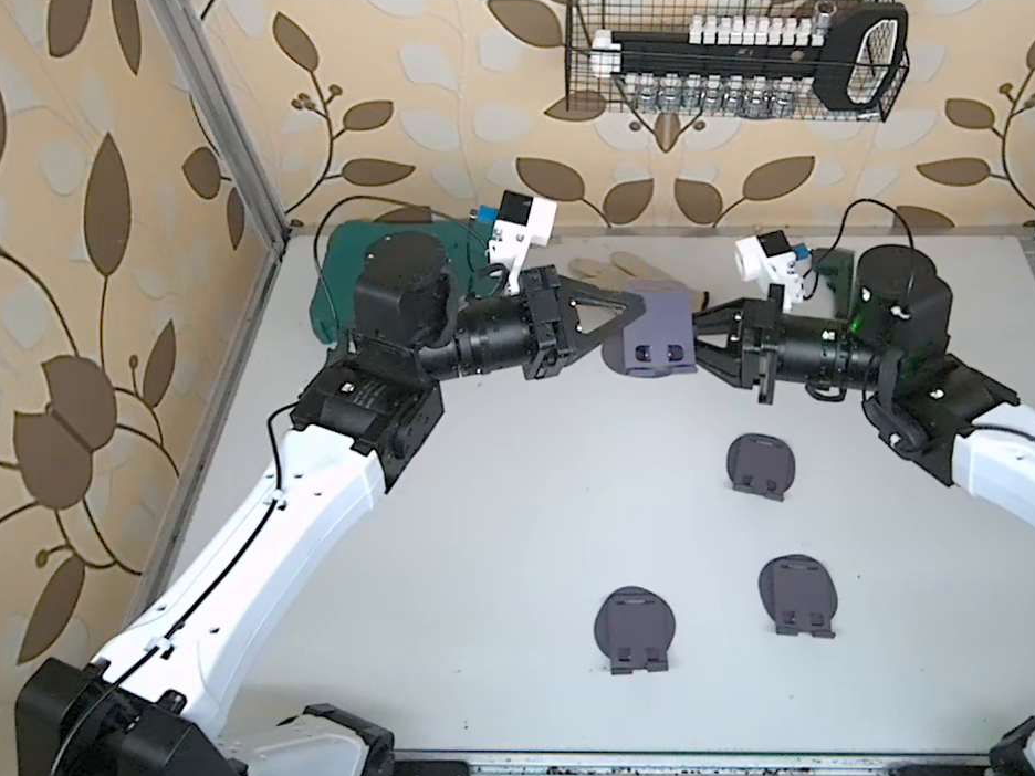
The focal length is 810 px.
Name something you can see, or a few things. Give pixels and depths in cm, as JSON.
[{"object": "socket set in basket", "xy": [848, 55], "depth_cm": 85.1}, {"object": "grey phone stand", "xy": [796, 591], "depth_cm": 88.0}, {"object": "grey phone stand", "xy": [634, 628], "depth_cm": 85.5}]
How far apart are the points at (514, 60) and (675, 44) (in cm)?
26.4
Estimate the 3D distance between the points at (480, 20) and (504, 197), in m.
0.433
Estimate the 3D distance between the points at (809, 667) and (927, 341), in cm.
41.8
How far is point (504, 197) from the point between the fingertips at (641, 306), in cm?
14.3
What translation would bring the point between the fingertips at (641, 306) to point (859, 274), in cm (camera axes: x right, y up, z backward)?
16.1, 2.3, 6.1
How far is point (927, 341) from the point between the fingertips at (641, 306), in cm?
22.1
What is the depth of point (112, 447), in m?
0.887
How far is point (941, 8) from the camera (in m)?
0.985
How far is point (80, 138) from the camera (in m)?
0.839
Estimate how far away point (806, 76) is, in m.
0.869
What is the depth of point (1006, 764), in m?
0.678
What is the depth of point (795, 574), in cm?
89.1
